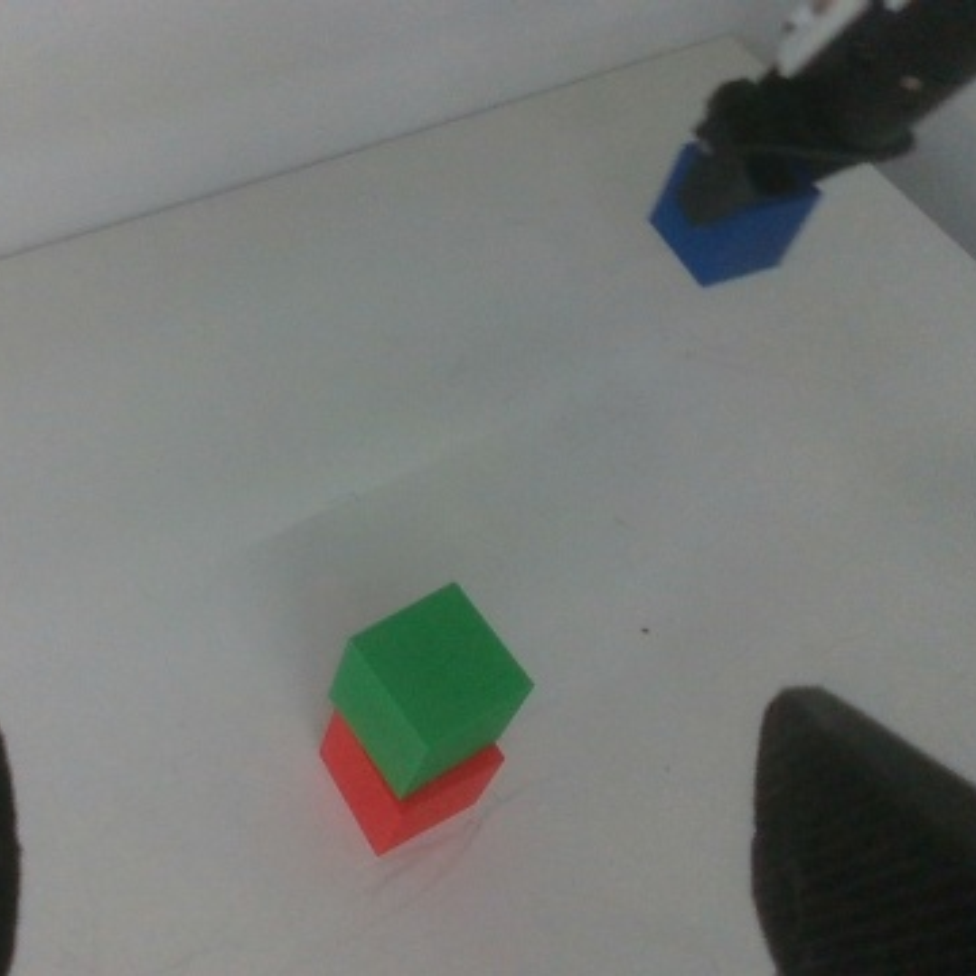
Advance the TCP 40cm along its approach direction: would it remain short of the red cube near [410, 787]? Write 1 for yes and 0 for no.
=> 0
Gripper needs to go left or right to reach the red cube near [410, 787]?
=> Confirmed: right.
